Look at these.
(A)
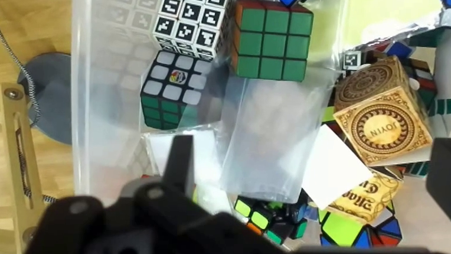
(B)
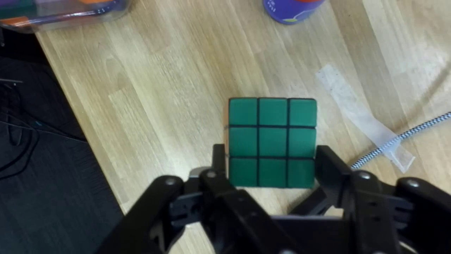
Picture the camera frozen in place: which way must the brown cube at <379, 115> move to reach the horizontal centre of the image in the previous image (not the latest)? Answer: left
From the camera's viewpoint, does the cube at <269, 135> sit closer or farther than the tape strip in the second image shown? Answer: closer
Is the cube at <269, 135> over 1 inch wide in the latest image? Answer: yep
